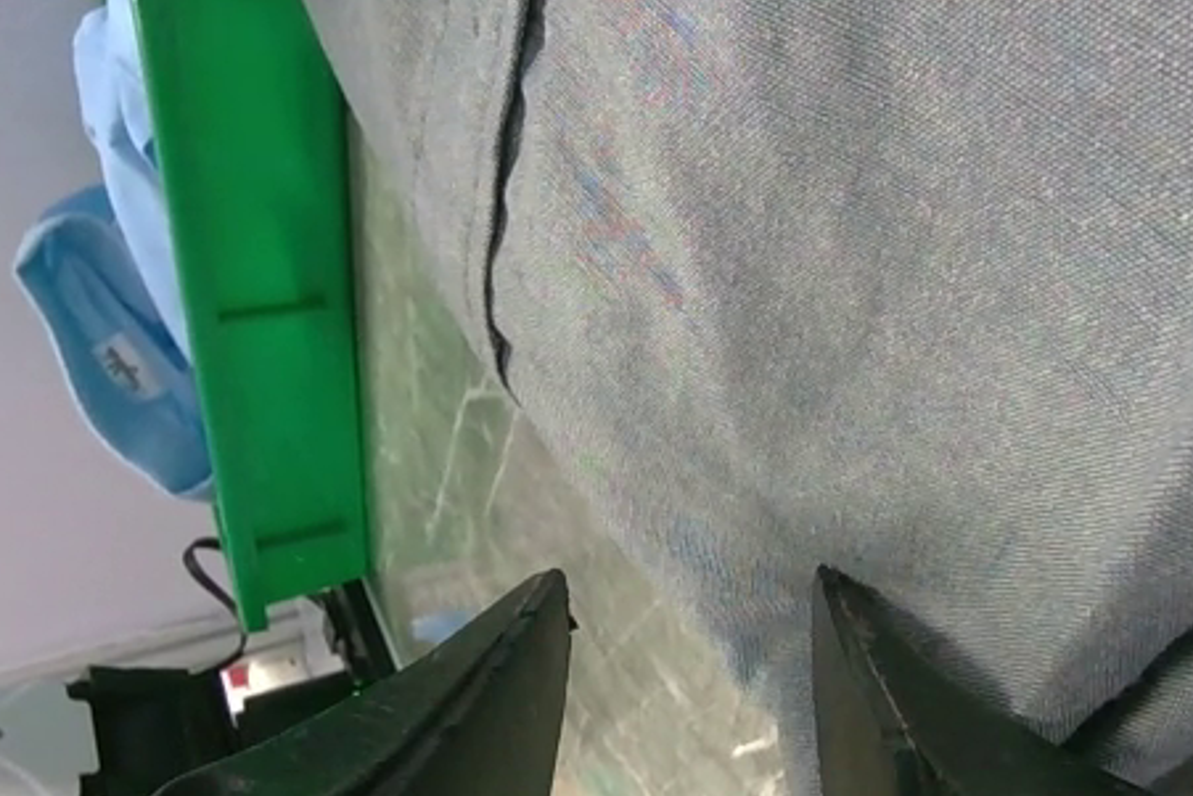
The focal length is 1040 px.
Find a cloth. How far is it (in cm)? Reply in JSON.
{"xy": [125, 366], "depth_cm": 48.1}
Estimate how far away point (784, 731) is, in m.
0.168
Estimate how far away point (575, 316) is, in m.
0.173
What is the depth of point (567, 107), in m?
0.161
